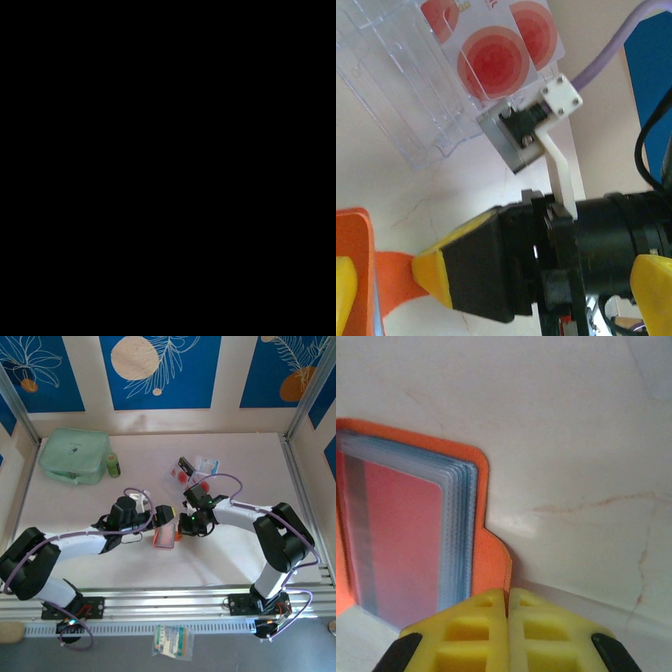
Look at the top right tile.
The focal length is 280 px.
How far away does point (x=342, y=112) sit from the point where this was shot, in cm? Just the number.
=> 17.0
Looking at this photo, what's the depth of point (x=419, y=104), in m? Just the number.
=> 0.231
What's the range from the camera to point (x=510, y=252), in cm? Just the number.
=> 15.2
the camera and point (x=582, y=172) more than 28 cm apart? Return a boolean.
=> True
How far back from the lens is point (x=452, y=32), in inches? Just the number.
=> 8.0
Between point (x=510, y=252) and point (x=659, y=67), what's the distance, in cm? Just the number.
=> 59.5
